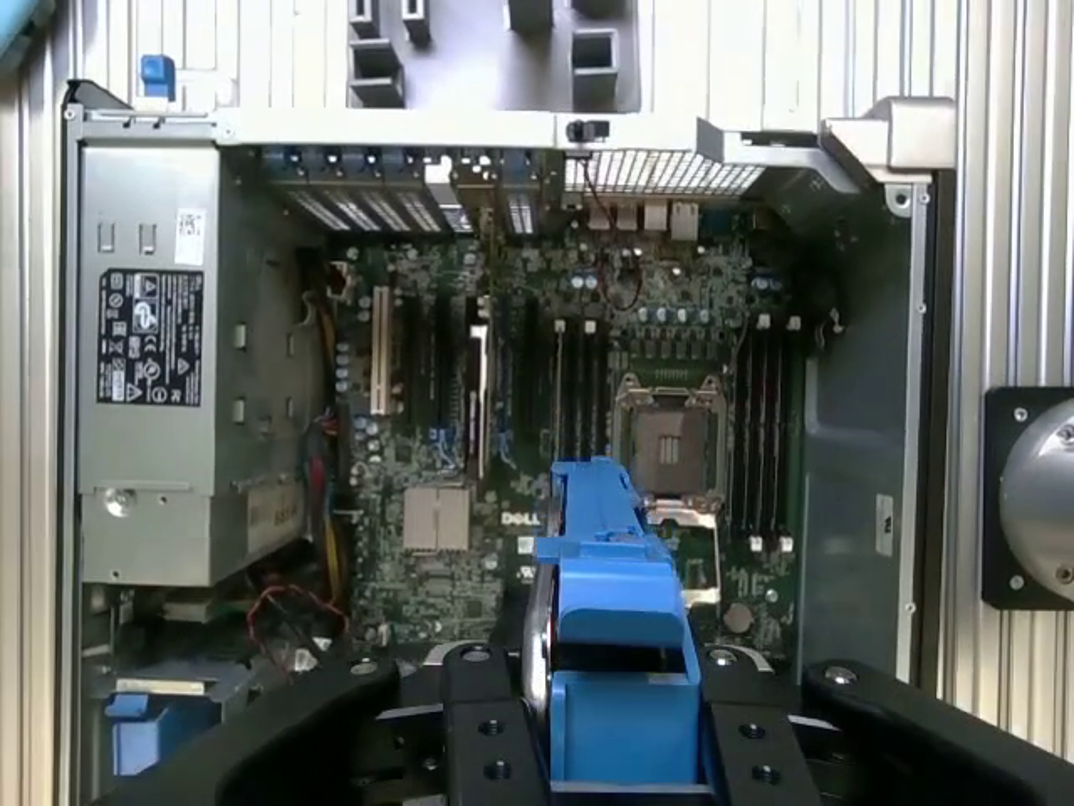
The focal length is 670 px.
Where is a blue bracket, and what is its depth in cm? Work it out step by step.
Pixel: (158, 68)
Edges: (157, 54), (157, 96)
Apparent size = 96 − 54 = 42 px
Actual size ≈ 1.9 cm
Depth = focal length × actual size / apparent size = 670 × 1.9 / 42 = 30.3 cm
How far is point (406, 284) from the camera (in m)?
0.461
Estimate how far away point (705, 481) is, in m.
0.457
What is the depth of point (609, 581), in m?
0.111
